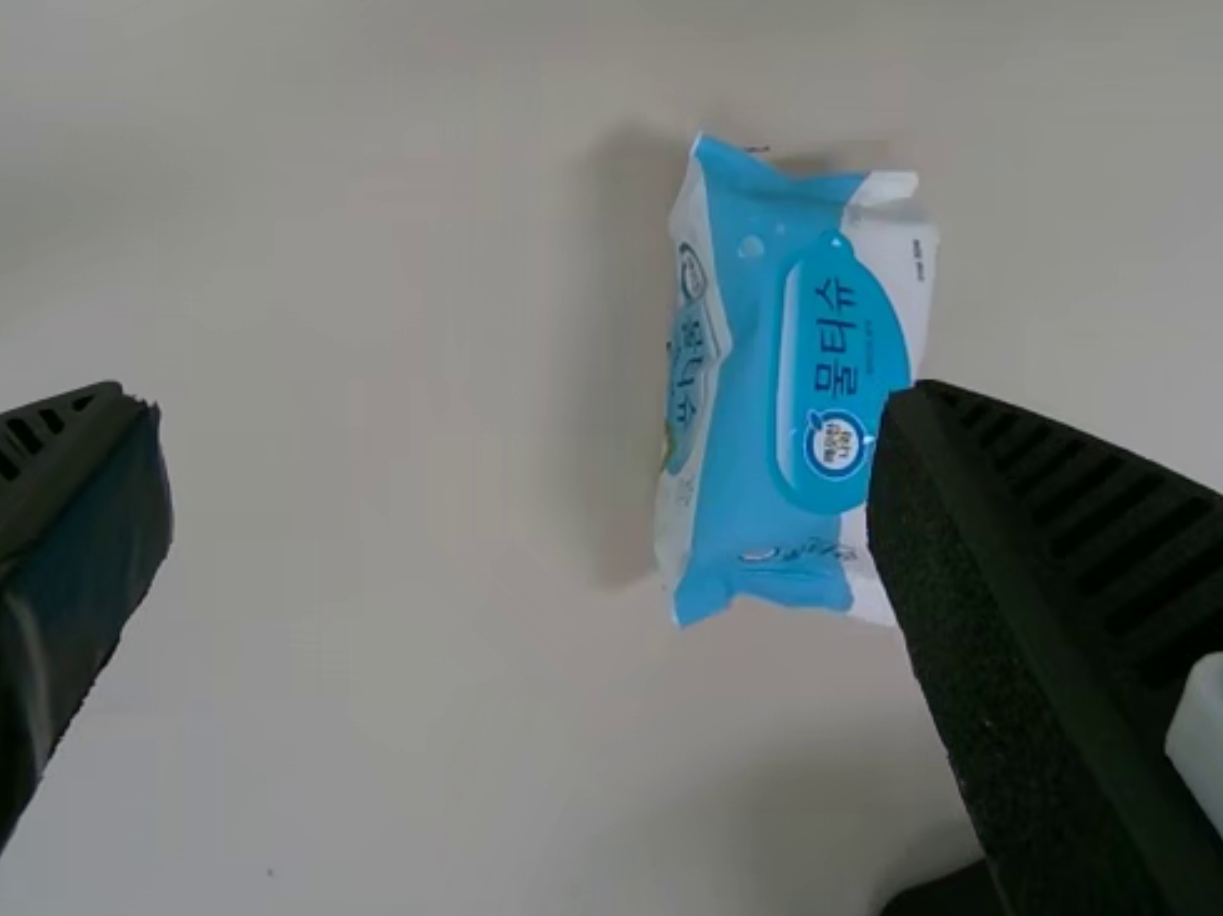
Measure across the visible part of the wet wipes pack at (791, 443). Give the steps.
Physical span ~ 13.5 cm
Endpoints: (784, 605), (805, 179)
Apparent span = sqrt((805 - 784)**2 + (605 - 179)**2) = 427 px
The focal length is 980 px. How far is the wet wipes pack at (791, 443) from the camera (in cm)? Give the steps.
Depth = focal length * physical span / apparent span = 980 * 13.5 / 427 = 31.0 cm
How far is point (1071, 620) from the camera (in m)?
0.077
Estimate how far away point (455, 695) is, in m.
0.302
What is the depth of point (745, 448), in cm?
27.5
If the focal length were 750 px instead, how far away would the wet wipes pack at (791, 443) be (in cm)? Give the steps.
Depth = focal length * physical span / apparent span = 750 * 13.5 / 427 = 23.7 cm
